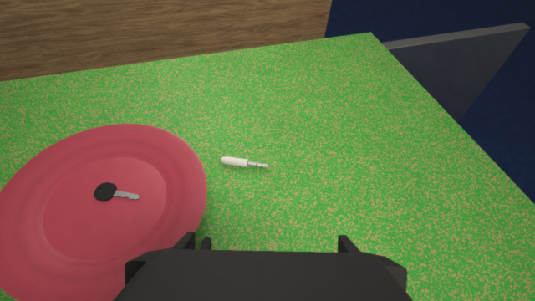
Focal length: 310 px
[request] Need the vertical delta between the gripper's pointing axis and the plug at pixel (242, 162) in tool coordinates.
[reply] Up: 1.1 cm
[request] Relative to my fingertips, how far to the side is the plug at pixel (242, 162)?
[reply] Left: 3.6 cm
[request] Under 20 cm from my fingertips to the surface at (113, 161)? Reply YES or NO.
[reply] NO
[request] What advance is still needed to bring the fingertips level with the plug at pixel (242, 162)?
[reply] Around 26.1 cm
